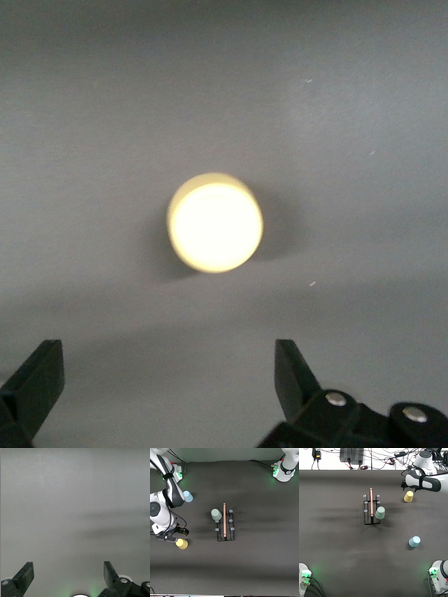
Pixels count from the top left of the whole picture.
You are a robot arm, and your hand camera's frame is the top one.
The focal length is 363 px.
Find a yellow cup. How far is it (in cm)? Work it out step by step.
Pixel: (216, 223)
Opposite edges: (171, 244), (256, 201)
Apparent size = sqrt((256 - 171)^2 + (244 - 201)^2) = 95 px
True size ≈ 6.2 cm
Depth = focal length * true size / apparent size = 363 * 6.2 / 95 = 23.7 cm
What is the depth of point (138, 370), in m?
0.32
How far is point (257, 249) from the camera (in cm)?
31.2
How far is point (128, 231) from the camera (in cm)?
31.1
